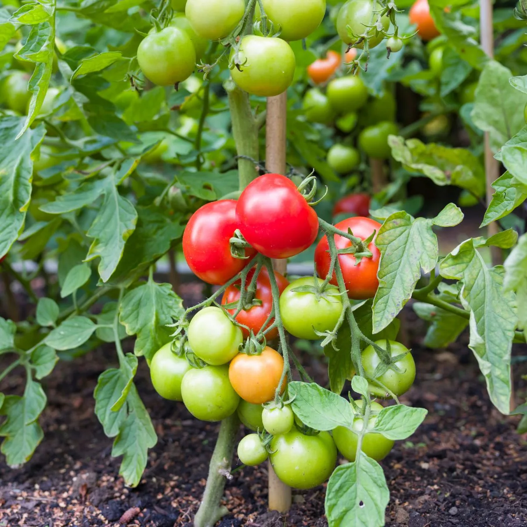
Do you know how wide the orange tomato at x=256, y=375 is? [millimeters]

Looks like 52 mm.

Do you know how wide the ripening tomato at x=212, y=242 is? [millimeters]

I'd estimate 77 mm.

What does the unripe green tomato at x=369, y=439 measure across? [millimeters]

Maybe 55 mm.

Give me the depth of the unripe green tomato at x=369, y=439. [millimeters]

Roughly 750 mm from the viewpoint.

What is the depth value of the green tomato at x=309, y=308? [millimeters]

756 mm, roughly.

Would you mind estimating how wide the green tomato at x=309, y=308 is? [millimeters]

roughly 56 mm

